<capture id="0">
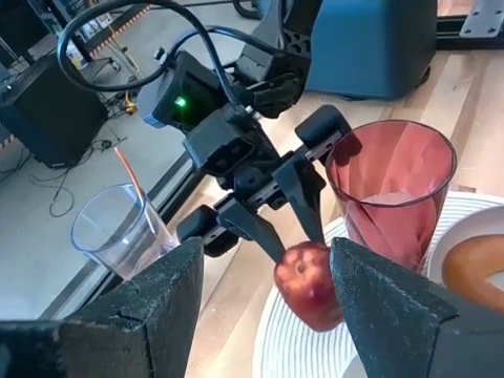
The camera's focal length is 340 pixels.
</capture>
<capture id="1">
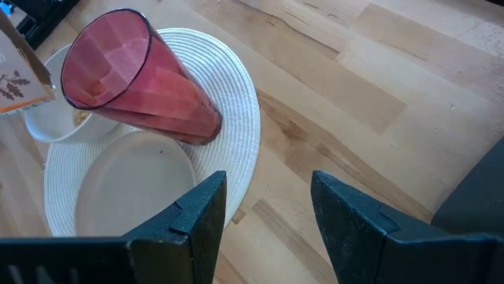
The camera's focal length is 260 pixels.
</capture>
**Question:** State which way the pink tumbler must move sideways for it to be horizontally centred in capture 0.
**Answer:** Left.

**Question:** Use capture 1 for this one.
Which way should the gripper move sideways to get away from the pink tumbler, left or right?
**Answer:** Right.

